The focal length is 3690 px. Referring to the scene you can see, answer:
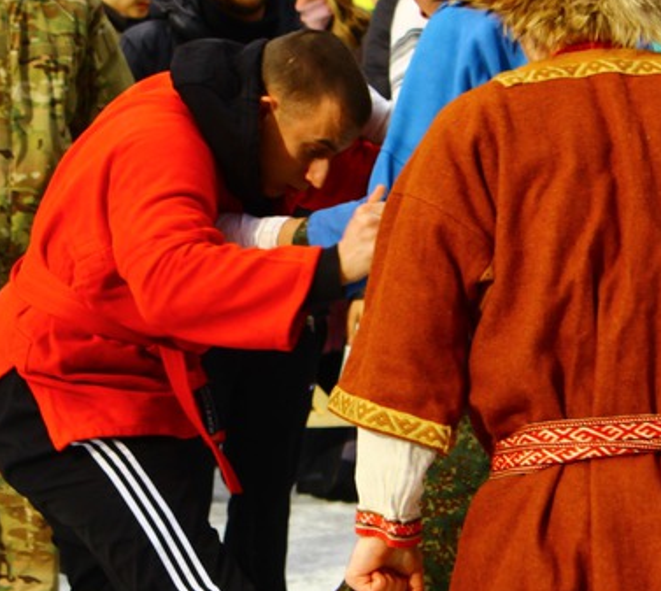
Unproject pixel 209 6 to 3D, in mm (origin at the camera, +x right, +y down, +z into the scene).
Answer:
(-338, -808, 10311)

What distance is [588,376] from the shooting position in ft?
16.7

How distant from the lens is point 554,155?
201 inches

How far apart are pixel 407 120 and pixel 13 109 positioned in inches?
82.6

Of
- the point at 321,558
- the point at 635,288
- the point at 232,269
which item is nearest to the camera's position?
the point at 635,288

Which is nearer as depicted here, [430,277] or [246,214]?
[430,277]

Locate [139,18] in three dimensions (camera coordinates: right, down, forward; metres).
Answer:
(-0.63, -0.91, 12.12)

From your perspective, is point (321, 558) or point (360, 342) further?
point (321, 558)

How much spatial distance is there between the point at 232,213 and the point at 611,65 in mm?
1747

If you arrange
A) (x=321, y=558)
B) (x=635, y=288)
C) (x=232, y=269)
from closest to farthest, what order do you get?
1. (x=635, y=288)
2. (x=232, y=269)
3. (x=321, y=558)

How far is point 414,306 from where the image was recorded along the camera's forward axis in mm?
5140

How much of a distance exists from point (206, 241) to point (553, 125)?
1342 millimetres

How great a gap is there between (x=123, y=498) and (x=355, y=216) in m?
0.72

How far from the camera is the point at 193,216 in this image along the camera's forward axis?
6.40m

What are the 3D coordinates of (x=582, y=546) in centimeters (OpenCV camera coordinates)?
(35, 35, 509)

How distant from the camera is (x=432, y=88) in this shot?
6766 mm

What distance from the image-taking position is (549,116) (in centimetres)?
514

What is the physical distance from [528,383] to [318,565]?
7.29m

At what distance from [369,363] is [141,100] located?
175 cm

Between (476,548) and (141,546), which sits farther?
(141,546)

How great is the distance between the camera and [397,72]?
876cm

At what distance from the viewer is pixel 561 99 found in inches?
203

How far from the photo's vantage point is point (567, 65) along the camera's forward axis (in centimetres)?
526
